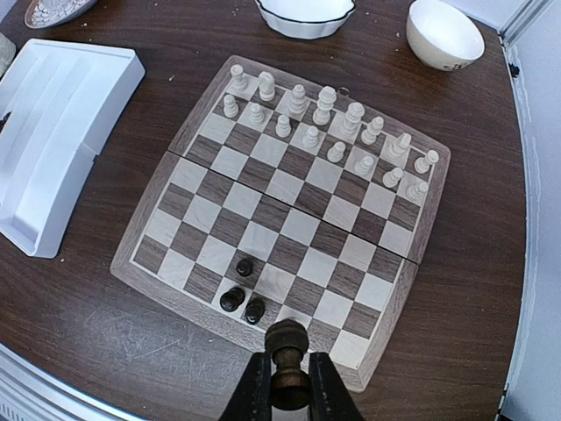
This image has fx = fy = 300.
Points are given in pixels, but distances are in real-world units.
**How far does the spot at pixel (77,318) sit from the spot at pixel (237,344)?**
Approx. 20.1 centimeters.

**Which one is less deep in the scene, the spot at pixel (326,294) or the spot at pixel (479,231)?**
The spot at pixel (326,294).

**Give me the direct distance from the spot at pixel (479,231) to the spot at pixel (138,355).**
Approx. 42.5 centimeters.

**If you measured straight from the spot at pixel (319,341) to the spot at pixel (326,294) with a ruler, what would you get?**
Approx. 4.7 centimeters.

**How far is the spot at pixel (237,344) from where the picture was taken?**
Approx. 25.8 centimeters.

